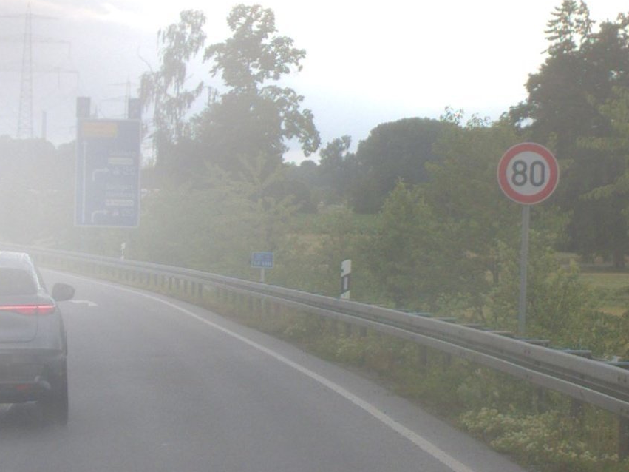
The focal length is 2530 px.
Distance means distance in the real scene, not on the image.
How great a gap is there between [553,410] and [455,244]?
4274cm

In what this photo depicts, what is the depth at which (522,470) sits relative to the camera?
17.1m

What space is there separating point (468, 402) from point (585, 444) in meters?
5.18

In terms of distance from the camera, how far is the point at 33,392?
2002cm

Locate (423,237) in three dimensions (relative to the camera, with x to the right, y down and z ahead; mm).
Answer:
(3128, 24, 73396)

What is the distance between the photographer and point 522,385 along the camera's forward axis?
23018mm

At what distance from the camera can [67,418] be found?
2010cm

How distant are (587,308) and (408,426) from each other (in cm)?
3171

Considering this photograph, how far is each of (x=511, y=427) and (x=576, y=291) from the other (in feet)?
101

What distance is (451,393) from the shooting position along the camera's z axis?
984 inches

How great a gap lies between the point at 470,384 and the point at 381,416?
117 inches

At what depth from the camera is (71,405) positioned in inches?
794

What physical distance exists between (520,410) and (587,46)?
3.89 metres

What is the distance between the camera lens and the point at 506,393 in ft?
75.4

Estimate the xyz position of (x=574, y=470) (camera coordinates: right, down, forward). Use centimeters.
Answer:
(174, 156, 1702)

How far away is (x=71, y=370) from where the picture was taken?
20133mm

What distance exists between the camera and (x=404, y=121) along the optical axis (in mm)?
24630

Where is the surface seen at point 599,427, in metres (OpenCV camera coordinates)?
(2.03, 1.35, 18.11)
